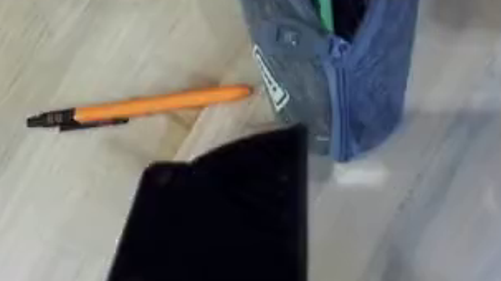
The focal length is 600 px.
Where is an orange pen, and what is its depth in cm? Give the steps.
Position in the image: (88, 118)
Edge pixels: (29, 126), (251, 92)
Apparent size = √((251 − 29)² + (126 − 92)²) = 225 px
True size ≈ 14.5 cm
Depth = focal length × true size / apparent size = 600 × 14.5 / 225 = 38.7 cm
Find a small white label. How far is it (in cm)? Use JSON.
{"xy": [278, 96], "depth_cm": 34.0}
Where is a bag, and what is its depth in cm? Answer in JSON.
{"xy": [334, 78], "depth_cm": 29.8}
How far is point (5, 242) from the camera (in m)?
0.386
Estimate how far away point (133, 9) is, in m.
0.399
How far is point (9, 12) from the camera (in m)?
0.405
